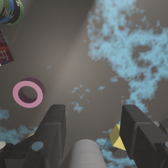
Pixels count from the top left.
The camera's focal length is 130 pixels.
<question>The spot at pixel (96, 114) — depth? In centimetres, please. Answer in JSON.</question>
<answer>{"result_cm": 25.7}</answer>
<question>Along the viewing direction, how far away is the cube at (116, 137)? In centimetres, please. Answer in JSON.</question>
<answer>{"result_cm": 24.7}</answer>
<question>Which is the more faraway one, the spot at pixel (45, 3) or the spot at pixel (166, 36)? Answer in JSON.</question>
<answer>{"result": "spot at pixel (166, 36)"}</answer>
<question>I want to know how far the spot at pixel (33, 114) is from the camera. In centimetres, please. Answer in JSON.</question>
<answer>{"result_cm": 24.8}</answer>
<question>Please report the distance between the lens and the spot at pixel (104, 8). In centimetres, please. Answer in JSON.</question>
<answer>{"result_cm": 19.6}</answer>
